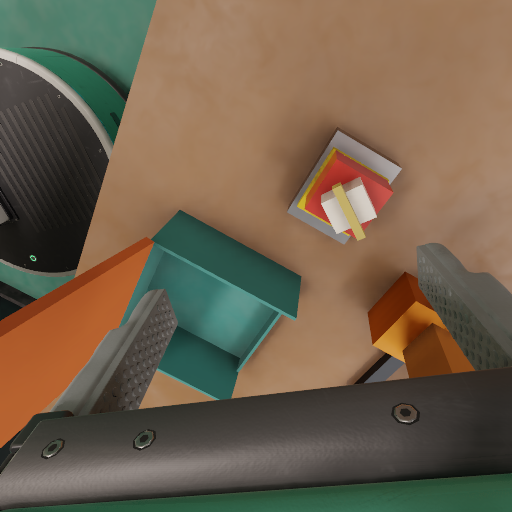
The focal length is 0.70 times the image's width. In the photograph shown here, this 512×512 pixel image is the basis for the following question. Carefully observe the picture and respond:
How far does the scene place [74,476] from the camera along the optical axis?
6.9 cm

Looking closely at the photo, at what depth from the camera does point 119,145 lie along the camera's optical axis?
0.34m

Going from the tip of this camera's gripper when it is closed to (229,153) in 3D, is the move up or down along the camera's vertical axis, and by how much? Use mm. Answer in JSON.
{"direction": "up", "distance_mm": 106}

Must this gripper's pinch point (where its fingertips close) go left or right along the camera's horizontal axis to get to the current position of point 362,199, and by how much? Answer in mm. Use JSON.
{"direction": "right", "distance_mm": 59}

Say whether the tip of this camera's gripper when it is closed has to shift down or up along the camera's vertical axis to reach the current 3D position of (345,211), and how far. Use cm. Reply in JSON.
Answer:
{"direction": "up", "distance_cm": 4.4}

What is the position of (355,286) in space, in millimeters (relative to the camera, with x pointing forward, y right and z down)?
(368, 101, 31)

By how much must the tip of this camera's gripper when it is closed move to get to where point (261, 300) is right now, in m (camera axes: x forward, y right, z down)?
(0.146, -0.010, 0.024)

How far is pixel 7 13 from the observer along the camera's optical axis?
979mm

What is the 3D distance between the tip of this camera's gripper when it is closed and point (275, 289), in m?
0.17

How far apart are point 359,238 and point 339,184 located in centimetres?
4.1

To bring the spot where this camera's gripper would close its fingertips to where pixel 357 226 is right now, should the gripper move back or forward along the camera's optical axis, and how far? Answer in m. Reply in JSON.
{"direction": "forward", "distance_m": 0.088}

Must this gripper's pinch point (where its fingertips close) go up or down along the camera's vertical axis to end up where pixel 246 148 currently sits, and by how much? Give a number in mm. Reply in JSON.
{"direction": "up", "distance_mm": 109}

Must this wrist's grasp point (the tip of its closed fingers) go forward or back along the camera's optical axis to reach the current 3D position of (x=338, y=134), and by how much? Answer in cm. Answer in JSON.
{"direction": "forward", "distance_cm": 12.2}

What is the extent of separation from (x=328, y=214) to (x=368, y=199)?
29 mm

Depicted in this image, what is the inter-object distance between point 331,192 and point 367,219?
0.106 ft

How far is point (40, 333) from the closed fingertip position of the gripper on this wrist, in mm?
154

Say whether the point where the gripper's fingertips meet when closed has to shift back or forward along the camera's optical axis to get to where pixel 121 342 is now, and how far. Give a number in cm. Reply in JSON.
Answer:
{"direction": "back", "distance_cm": 3.2}

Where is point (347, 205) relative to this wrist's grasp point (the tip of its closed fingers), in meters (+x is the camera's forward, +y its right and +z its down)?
(0.082, 0.048, -0.048)

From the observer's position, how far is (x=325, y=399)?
0.235ft

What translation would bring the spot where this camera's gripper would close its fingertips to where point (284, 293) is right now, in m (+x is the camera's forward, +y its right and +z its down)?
(0.170, 0.012, 0.020)
